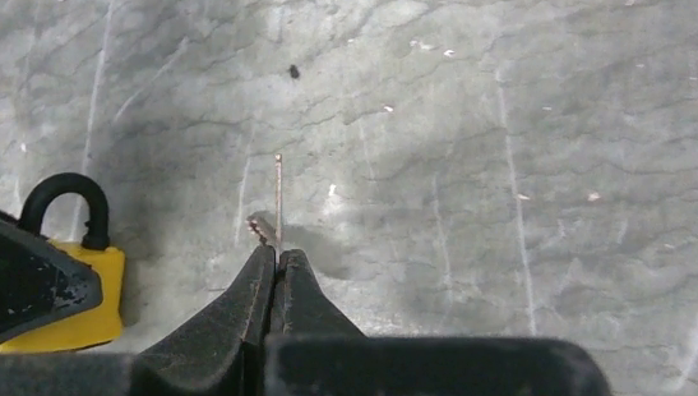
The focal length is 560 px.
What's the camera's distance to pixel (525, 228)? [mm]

It's roughly 163 mm from the lens.

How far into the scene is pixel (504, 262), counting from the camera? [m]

Around 0.166 m.

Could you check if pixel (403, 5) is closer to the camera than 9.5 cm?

No.

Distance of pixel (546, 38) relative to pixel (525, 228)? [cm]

Estimated: 5.3 cm.

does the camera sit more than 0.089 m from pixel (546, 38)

Yes.

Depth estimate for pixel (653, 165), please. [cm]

Depth: 15.0 cm.

